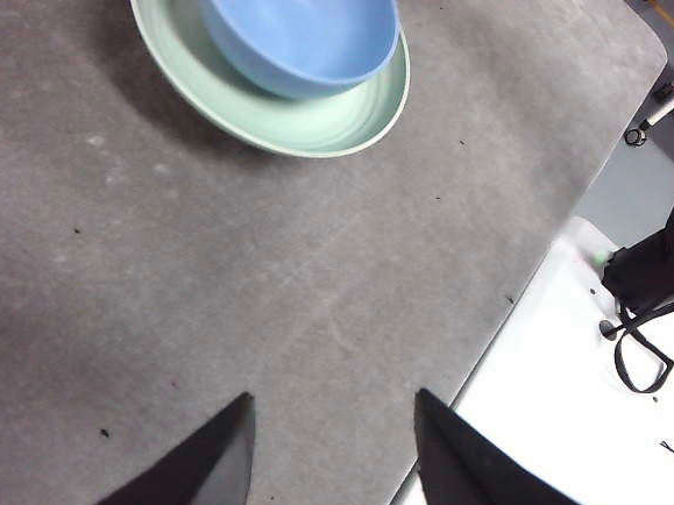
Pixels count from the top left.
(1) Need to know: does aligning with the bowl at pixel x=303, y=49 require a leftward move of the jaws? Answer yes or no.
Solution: Yes
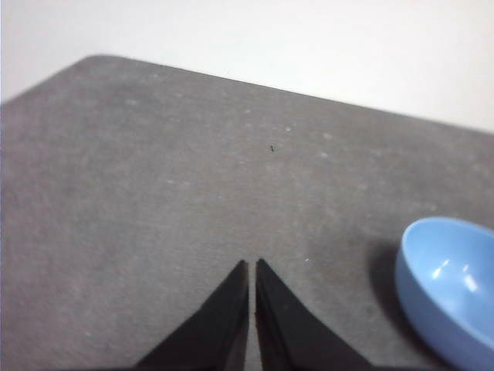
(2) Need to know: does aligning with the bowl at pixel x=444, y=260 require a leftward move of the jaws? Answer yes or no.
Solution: No
